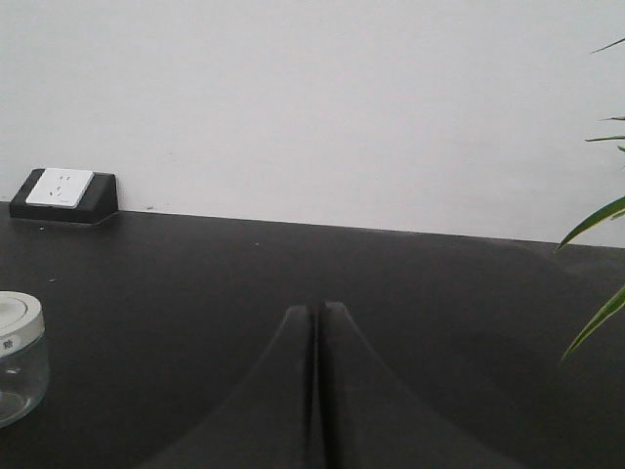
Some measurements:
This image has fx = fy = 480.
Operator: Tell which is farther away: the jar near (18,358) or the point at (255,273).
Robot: The point at (255,273), it's more distant.
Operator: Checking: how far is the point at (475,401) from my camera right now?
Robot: Approximately 43.1 centimeters.
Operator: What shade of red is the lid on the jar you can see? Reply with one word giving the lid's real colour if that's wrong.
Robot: White
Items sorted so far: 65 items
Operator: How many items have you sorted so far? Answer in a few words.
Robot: 65 items
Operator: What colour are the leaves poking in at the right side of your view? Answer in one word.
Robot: Green
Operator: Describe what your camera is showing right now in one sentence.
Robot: A dark tabletop against a pale wall, with a clear lidded jar at the left edge, a black block with a light panel on top behind it, leaves at the right, and dark gripper parts at the bottom centre.
